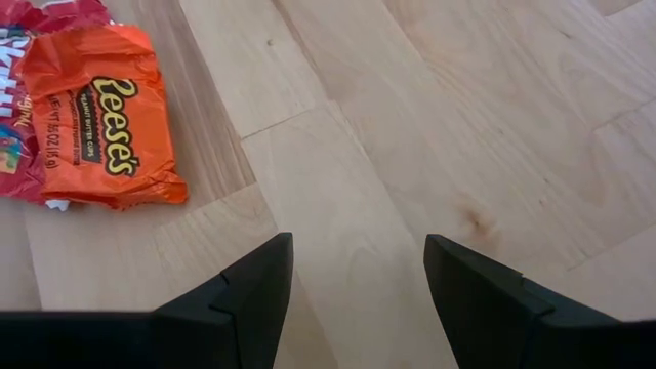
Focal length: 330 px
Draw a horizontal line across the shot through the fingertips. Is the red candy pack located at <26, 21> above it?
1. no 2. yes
2

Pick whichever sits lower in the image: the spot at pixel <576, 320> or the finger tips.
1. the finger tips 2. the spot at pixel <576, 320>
2

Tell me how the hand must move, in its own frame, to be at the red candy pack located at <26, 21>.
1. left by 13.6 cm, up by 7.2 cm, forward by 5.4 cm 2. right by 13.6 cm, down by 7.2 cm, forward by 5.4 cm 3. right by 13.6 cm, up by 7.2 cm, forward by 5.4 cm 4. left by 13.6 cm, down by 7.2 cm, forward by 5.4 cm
1

